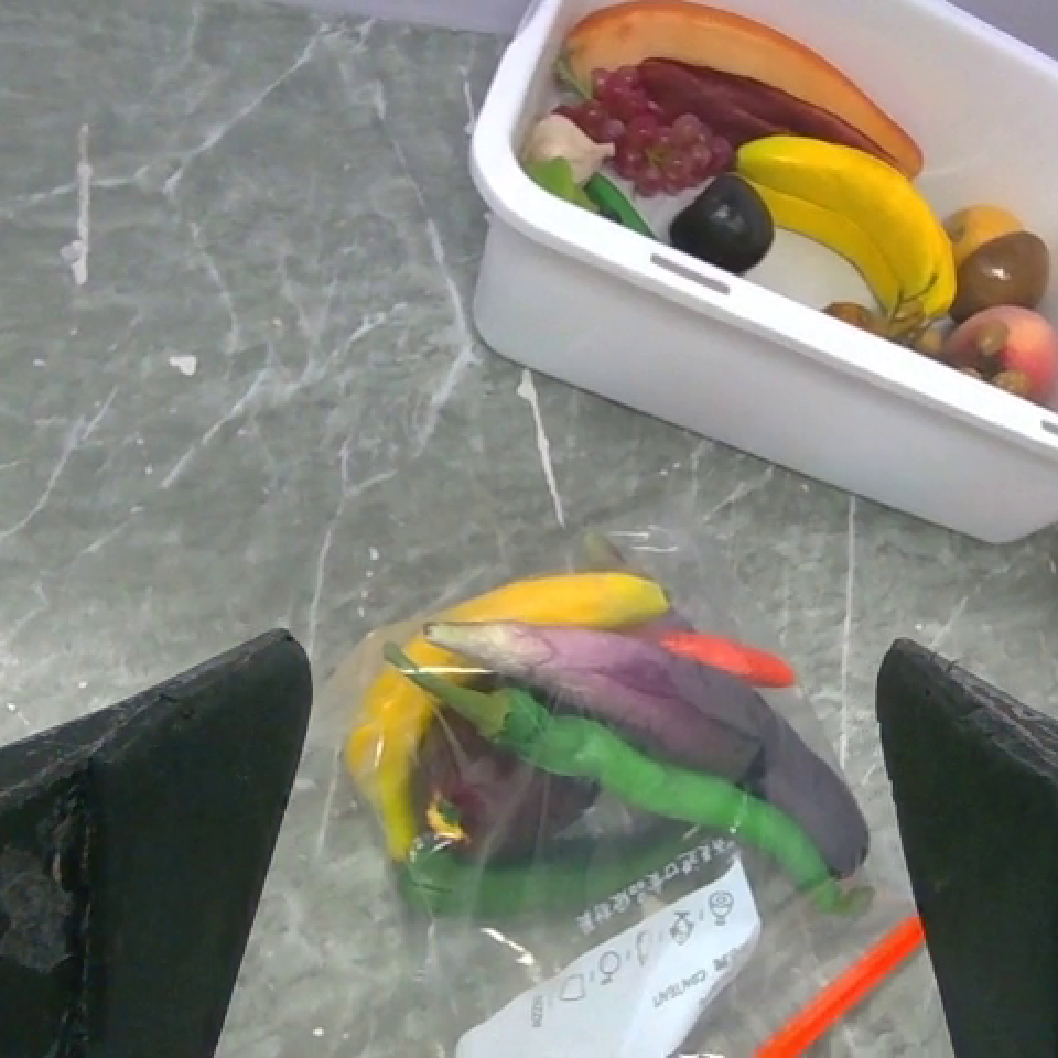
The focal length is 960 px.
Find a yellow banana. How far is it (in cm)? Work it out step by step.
Pixel: (847, 199)
Edge pixels: (764, 139), (955, 291)
Size in the image = √((955 - 764)² + (291 - 139)²) = 244 px
True size ≈ 16.2 cm
Depth = focal length × true size / size in the image = 960 × 16.2 / 244 = 63.7 cm
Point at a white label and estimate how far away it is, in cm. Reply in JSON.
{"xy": [620, 1003], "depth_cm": 37.7}
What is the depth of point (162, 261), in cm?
49.3
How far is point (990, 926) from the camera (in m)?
0.102
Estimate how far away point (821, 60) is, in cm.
62.3
